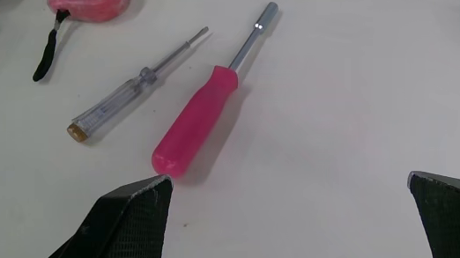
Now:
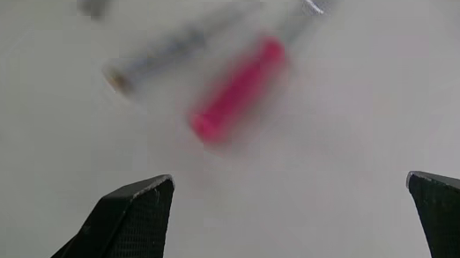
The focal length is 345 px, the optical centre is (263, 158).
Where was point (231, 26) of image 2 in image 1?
[182, 61]
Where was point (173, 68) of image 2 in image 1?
[129, 109]
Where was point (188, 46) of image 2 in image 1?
[142, 86]
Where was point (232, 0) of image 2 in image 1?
[180, 36]
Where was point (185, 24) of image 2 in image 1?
[137, 65]
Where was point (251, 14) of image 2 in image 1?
[201, 46]
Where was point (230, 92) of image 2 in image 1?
[186, 124]
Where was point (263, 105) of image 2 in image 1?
[222, 131]
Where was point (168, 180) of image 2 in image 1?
on the gripper
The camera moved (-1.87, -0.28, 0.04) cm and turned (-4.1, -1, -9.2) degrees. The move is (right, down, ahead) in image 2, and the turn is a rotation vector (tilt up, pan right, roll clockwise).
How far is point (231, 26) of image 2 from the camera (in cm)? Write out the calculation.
In image 1: (182, 61)
Lens distortion: small
Corrected for the turn = (182, 61) rotated by (4.1, 1, 9.2) degrees = (205, 23)
Disparity in x = 205 - 231 = -26 px
Pixels from centre = 205 - 263 = -58 px
Depth = (focal length · move right - pixels from centre · move ahead) / disparity = (345 · (-1.87) - (-58) · 0.04) / (-26) = (-645.15 - (-2.32)) / (-26) = -642.83 / (-26) = 24.7 cm
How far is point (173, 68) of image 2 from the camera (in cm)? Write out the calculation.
In image 1: (129, 109)
Lens distortion: small
Corrected for the turn = (129, 109) rotated by (4.1, 1, 9.2) degrees = (146, 63)
Disparity in x = 146 - 173 = -27 px
Pixels from centre = 146 - 263 = -117 px
Depth = (focal length · move right - pixels from centre · move ahead) / disparity = (345 · (-1.87) - (-117) · 0.04) / (-27) = (-645.15 - (-4.68)) / (-27) = -640.47 / (-27) = 23.7 cm
